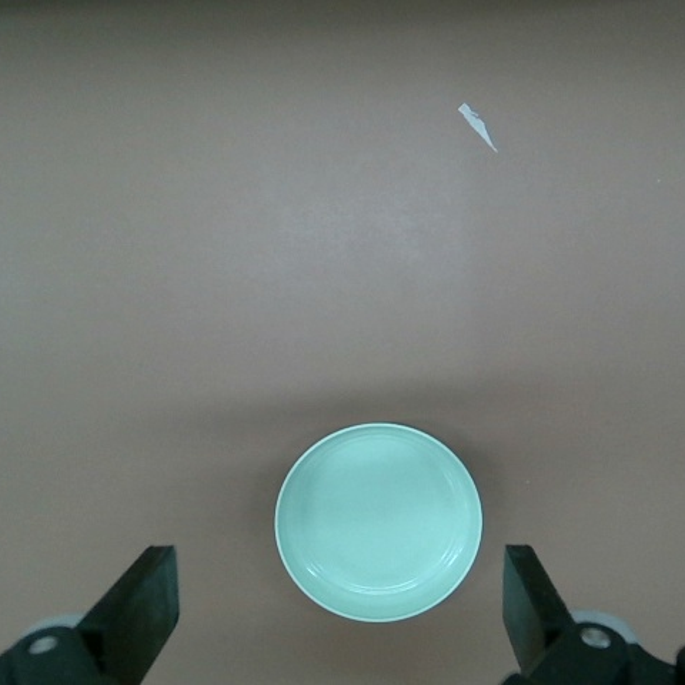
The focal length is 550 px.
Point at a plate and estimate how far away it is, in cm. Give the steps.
Position in the image: (377, 517)
Edges: (276, 523), (481, 523)
Span in the image = 481 - 276 = 205 px
Actual span: about 19.6 cm
Distance = focal length * actual span / span in the image = 550 * 19.6 / 205 = 52.6 cm
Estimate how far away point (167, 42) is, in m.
0.502
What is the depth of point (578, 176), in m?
0.523
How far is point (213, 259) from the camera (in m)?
0.522
